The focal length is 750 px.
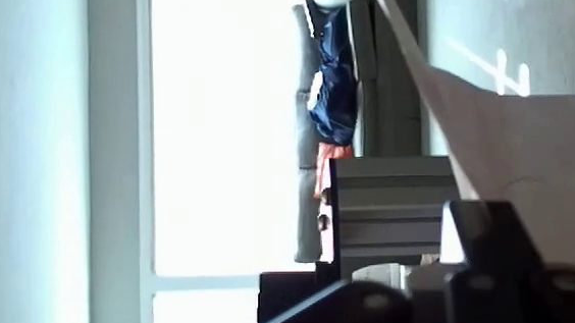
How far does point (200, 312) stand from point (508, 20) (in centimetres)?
319.9

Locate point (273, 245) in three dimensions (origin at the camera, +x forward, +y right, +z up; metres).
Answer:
(5.671, -0.098, -0.634)

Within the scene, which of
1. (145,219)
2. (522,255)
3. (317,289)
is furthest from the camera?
(145,219)

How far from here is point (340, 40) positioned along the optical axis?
18.805 feet

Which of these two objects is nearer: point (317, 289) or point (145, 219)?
point (317, 289)

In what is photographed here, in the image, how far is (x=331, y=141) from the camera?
5796 mm

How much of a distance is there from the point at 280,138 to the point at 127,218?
1275 mm

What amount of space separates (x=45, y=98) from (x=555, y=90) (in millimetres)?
2578

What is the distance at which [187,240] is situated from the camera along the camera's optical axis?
564.7 centimetres

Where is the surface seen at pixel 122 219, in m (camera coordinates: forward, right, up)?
(5.483, -1.177, -0.420)

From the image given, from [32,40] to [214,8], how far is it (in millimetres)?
2155

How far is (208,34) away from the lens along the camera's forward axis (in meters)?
5.733

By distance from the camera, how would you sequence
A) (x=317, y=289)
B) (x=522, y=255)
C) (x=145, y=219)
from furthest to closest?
1. (x=145, y=219)
2. (x=317, y=289)
3. (x=522, y=255)

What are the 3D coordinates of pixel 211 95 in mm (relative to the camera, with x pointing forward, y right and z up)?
(5725, -567, 501)

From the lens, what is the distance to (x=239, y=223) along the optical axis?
5679 mm

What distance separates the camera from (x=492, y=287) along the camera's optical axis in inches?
4.87

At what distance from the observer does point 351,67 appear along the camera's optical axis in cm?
567.4

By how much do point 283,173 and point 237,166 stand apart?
36.0cm

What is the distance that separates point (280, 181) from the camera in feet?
18.825

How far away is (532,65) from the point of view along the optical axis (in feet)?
10.117

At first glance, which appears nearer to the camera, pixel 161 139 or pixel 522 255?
pixel 522 255

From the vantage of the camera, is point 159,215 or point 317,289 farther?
point 159,215

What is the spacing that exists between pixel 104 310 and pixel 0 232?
2449 millimetres
